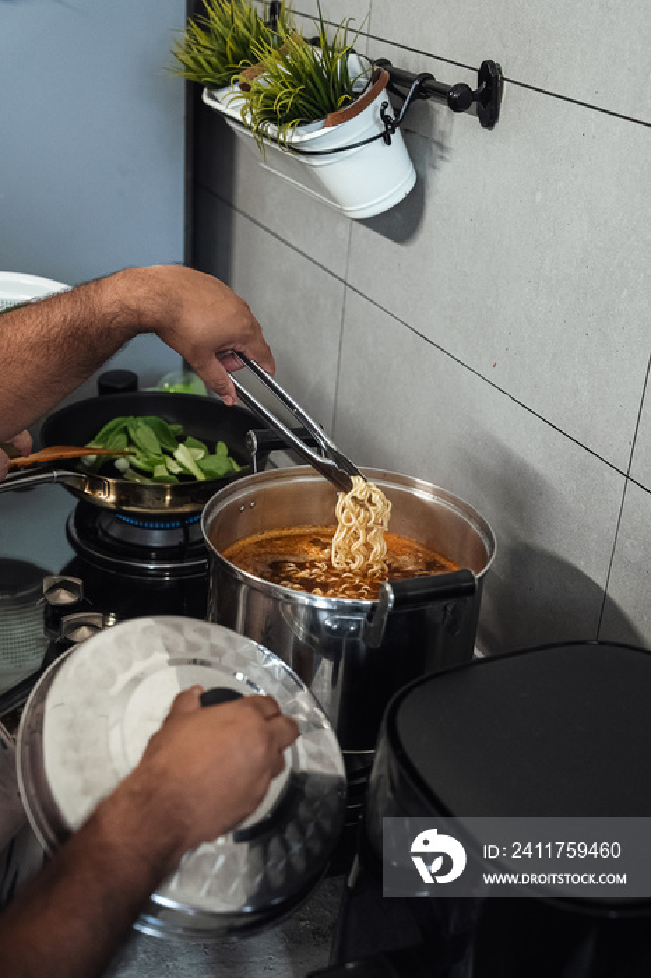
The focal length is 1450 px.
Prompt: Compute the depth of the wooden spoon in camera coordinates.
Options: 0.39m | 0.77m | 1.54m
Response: 1.54m

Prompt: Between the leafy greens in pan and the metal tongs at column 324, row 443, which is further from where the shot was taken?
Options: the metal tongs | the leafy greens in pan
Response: the leafy greens in pan

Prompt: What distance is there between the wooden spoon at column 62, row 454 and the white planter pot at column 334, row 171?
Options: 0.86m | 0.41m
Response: 0.41m

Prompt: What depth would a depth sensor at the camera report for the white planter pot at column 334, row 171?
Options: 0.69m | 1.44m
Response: 1.44m

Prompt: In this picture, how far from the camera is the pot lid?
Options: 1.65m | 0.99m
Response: 0.99m

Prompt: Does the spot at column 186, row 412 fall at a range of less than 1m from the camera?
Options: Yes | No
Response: No

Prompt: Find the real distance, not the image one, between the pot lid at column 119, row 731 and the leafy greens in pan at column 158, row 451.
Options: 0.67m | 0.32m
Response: 0.67m

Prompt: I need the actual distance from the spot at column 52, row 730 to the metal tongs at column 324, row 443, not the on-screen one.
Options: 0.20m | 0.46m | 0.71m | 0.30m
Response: 0.46m

